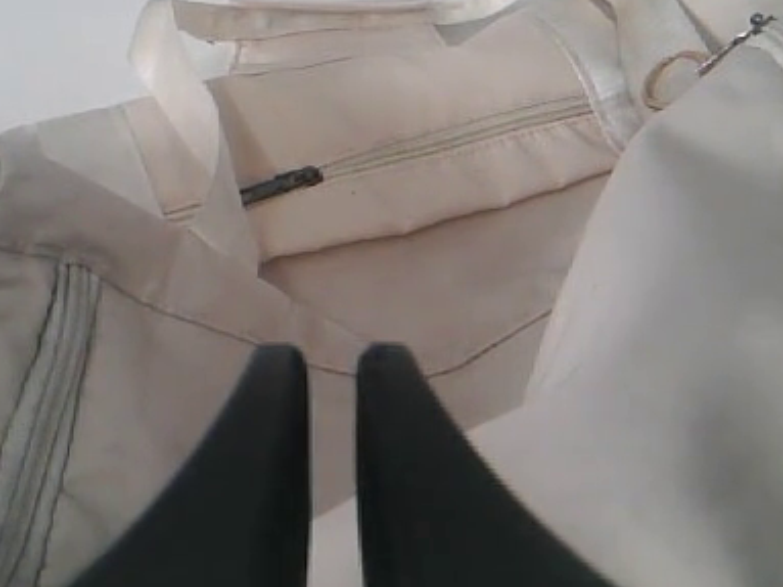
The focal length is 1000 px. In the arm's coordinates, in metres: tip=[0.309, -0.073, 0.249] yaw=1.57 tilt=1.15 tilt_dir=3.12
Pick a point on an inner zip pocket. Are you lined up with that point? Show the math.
Inner zip pocket: at (279, 187)
Going straight down, the gripper lands: below the picture
Error right in the picture ~ -0.011 m
Error up in the picture ~ 0.237 m
Picture right, in the arm's axes = (cos(yaw), sin(yaw)) = (cos(1.57), sin(1.57)) = (0.001, 1.000)
Picture up, in the arm's axes = (-sin(yaw), cos(yaw)) = (-1.000, 0.001)
Move = error right * picture right + error up * picture up = -0.011 * (0.001, 1.000) + 0.237 * (-1.000, 0.001) = (-0.237, -0.011) m
New position = tip + move = (0.309, -0.073) + (-0.237, -0.011) = (0.072, -0.084) m
Length of the move = sqrt((-0.237)**2 + (-0.011)**2) = 0.237 m
Lined up (within 0.02 m)? 0.237 >= 0.02, so no
